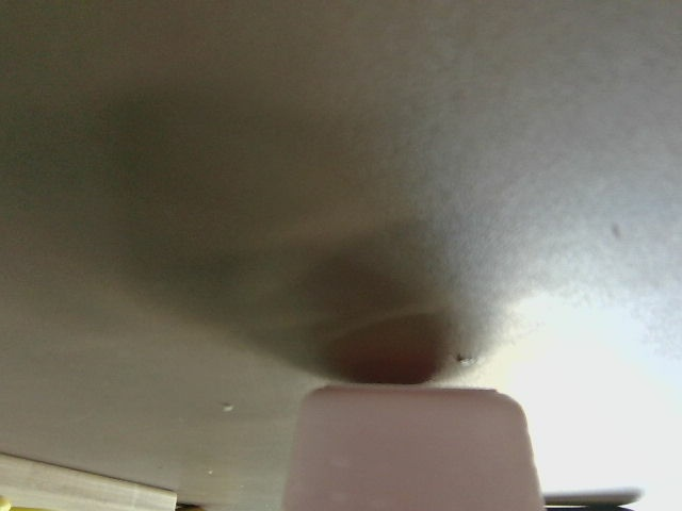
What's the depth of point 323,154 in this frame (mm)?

66 mm

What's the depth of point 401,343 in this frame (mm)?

122 mm

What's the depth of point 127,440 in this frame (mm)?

218 mm

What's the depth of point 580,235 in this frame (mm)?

82 mm

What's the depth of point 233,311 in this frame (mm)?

107 mm

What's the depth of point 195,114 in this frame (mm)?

60 mm

